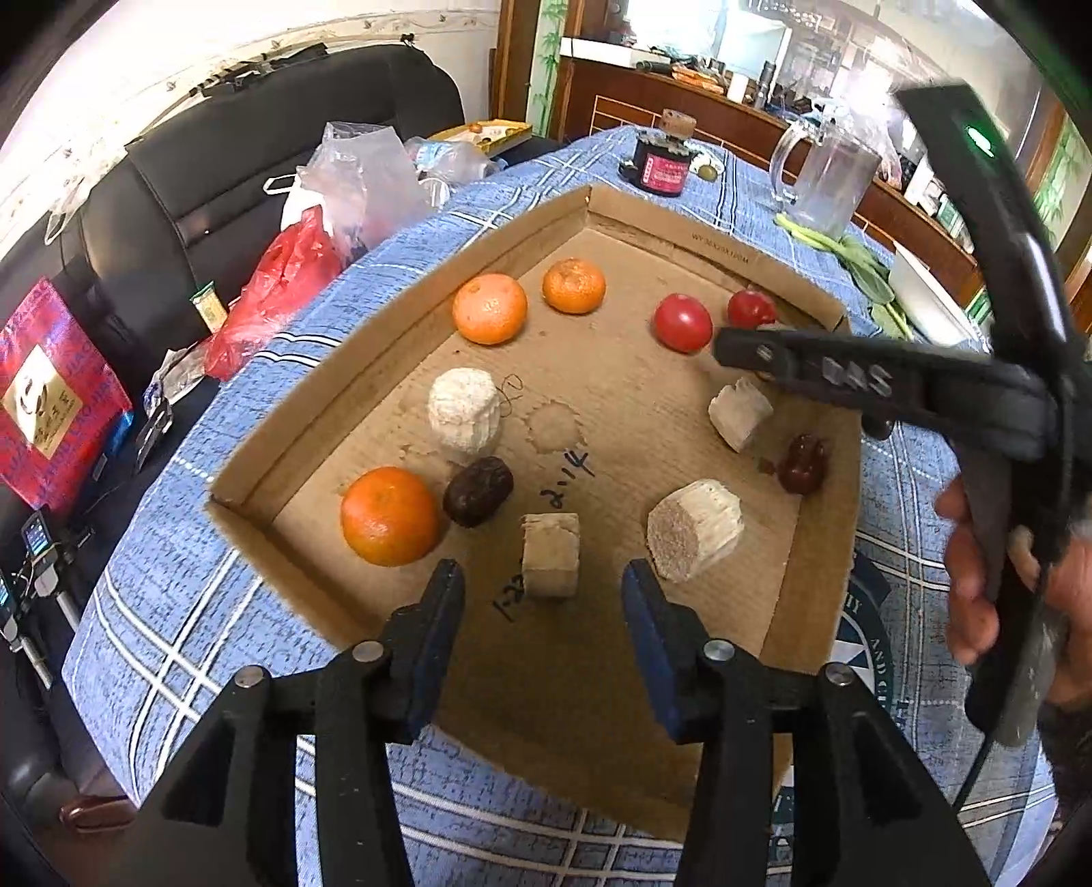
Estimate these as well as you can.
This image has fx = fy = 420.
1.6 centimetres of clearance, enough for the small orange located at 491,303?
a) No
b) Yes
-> a
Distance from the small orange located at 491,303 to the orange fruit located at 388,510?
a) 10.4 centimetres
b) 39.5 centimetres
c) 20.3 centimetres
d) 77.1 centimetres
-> a
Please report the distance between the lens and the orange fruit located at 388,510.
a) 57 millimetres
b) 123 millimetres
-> b
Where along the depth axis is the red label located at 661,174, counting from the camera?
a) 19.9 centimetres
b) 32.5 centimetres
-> b
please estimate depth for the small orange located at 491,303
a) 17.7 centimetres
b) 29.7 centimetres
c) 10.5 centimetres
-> a
